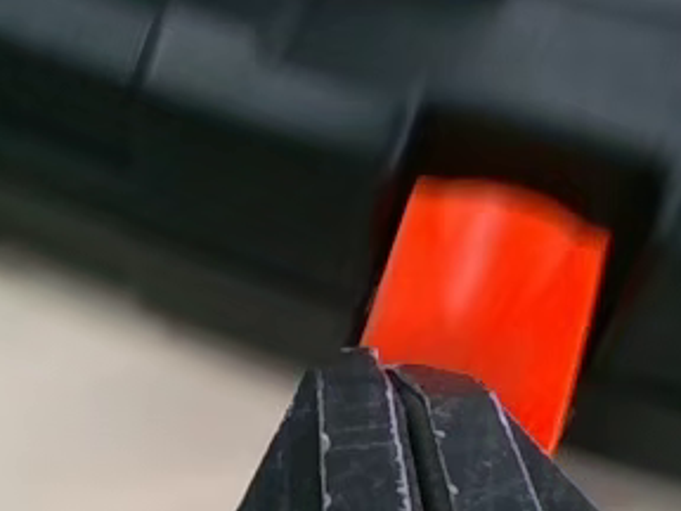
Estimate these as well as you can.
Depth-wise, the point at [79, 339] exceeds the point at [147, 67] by 2.9 centimeters.
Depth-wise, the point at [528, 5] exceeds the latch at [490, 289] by 2.7 centimeters.
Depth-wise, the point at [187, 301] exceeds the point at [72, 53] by 2.6 centimeters.
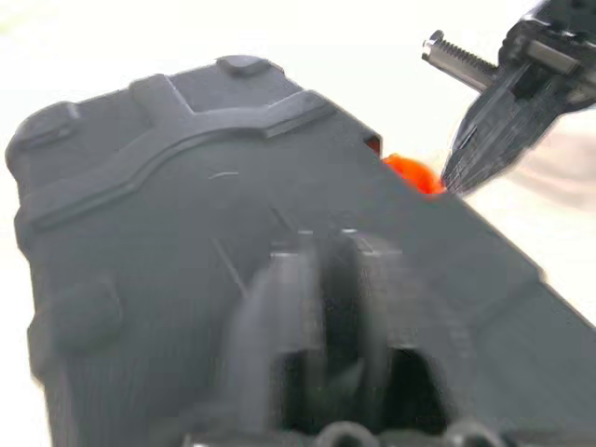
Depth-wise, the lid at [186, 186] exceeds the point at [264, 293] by 5.5 centimeters.
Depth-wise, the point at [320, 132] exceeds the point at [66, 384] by 4.7 centimeters.
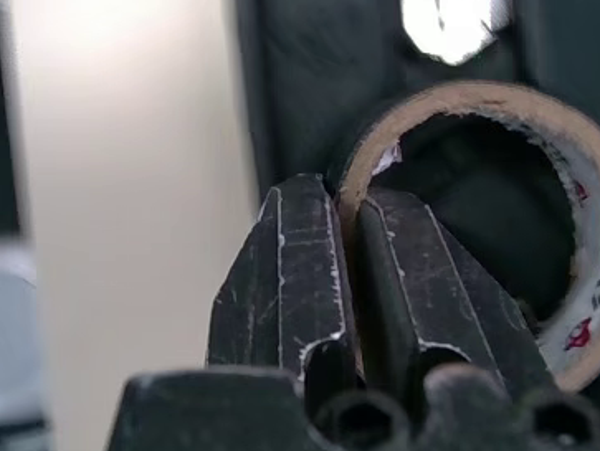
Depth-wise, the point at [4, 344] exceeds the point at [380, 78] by 18.1 centimeters.
